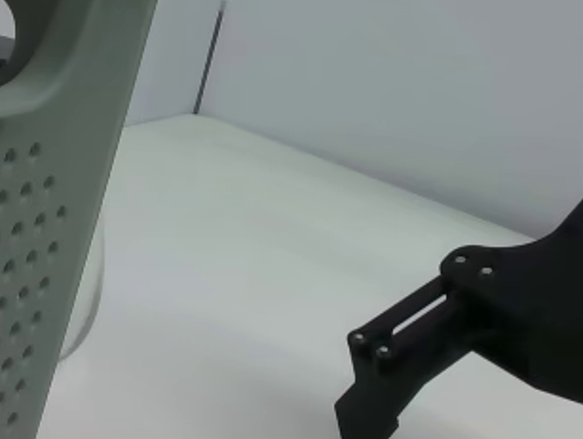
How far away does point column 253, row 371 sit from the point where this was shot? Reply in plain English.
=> The camera is separated from point column 253, row 371 by 510 millimetres.
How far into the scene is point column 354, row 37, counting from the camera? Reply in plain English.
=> Point column 354, row 37 appears at a camera distance of 879 millimetres.
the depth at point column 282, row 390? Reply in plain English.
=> In this image, the depth of point column 282, row 390 is roughly 500 millimetres.
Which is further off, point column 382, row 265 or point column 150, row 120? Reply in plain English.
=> Of the pair point column 382, row 265 and point column 150, row 120, the one farther out is point column 150, row 120.
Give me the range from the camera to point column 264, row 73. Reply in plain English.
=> The z-distance from the camera to point column 264, row 73 is 908 millimetres.
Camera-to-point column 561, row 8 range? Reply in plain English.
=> Looking through the camera, point column 561, row 8 is about 827 millimetres away.
